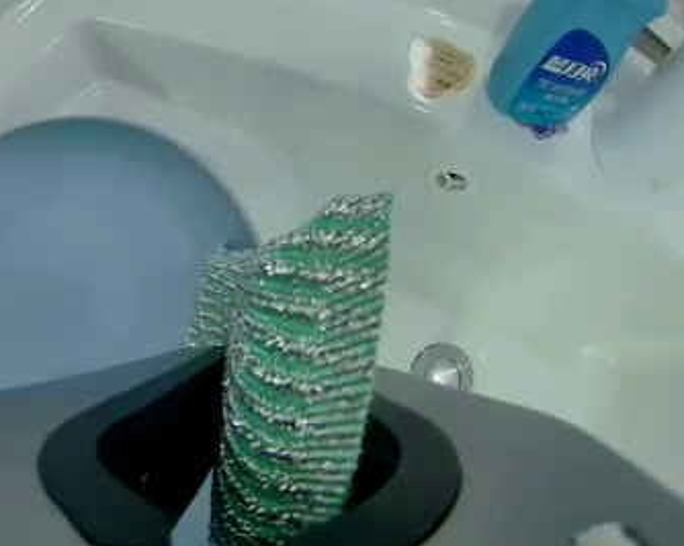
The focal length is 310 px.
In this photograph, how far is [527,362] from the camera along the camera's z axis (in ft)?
0.939

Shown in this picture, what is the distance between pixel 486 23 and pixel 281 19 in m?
0.121

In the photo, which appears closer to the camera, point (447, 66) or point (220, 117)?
point (447, 66)

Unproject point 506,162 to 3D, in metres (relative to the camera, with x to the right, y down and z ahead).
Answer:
(0.084, -0.051, 0.146)

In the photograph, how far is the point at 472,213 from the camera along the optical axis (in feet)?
0.595

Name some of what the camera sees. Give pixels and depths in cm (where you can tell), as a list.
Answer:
- metal drain [439,365]: 28.1 cm
- blue bottle [578,25]

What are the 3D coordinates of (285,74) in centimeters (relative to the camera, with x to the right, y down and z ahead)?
(-2.6, -10.3, 13.8)

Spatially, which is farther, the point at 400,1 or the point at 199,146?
the point at 199,146

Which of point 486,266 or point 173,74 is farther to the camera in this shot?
point 486,266

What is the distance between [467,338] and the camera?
0.929 feet

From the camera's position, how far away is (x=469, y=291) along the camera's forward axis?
0.257 m

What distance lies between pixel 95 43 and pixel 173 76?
0.251 ft

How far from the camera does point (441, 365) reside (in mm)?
281

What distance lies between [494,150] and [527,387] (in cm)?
24.1

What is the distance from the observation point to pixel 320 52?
137mm

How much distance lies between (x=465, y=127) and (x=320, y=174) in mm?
94

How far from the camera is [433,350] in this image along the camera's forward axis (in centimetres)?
28.0

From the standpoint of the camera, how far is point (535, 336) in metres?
0.279
